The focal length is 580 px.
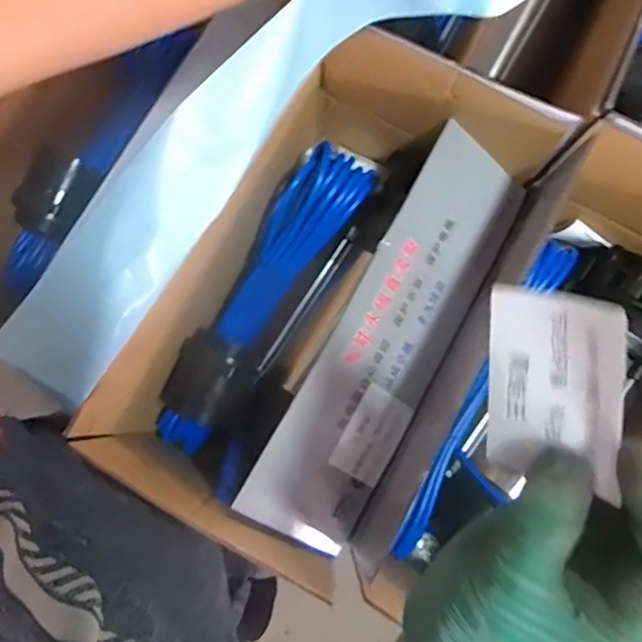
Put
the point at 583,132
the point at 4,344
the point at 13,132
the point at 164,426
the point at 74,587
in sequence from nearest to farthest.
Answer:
1. the point at 74,587
2. the point at 4,344
3. the point at 583,132
4. the point at 13,132
5. the point at 164,426

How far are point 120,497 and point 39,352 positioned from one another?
11.9 cm

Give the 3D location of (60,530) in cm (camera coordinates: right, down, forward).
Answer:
(-13.2, 10.6, 29.2)

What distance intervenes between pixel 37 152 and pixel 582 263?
0.577 metres

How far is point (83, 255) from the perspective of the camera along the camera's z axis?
39.3 centimetres

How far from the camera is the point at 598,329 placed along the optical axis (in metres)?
0.210

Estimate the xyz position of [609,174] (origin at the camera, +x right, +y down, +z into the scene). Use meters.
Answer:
(0.249, -0.127, 0.499)

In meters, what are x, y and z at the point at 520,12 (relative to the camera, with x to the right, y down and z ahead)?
(0.227, -0.351, 0.655)

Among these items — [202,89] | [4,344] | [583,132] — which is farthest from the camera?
[583,132]

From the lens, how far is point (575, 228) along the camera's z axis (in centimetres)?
59.5

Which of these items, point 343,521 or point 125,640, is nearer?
point 125,640

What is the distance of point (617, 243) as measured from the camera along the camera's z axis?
59.0 cm

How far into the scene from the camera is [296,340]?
0.606m

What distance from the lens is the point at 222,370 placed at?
1.766 feet

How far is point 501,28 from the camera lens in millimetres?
664

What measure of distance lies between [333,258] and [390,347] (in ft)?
0.445

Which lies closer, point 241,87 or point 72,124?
point 241,87

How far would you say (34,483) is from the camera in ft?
1.049

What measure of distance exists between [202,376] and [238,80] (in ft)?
0.902

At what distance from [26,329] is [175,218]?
13.6 centimetres

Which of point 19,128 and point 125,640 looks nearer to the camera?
point 125,640

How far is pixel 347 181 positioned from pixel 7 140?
32.2 cm

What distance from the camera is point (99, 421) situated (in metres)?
0.465
